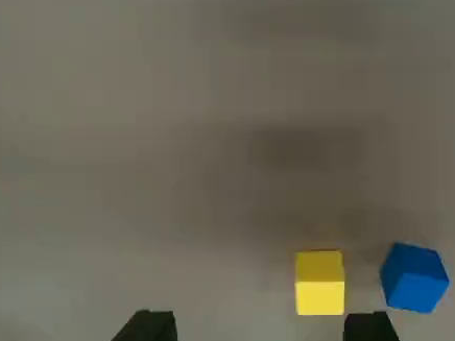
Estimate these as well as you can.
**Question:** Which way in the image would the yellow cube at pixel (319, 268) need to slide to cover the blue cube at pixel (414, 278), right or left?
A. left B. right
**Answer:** B

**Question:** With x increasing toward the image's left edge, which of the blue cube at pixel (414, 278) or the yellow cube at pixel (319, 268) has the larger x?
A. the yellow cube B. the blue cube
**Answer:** A

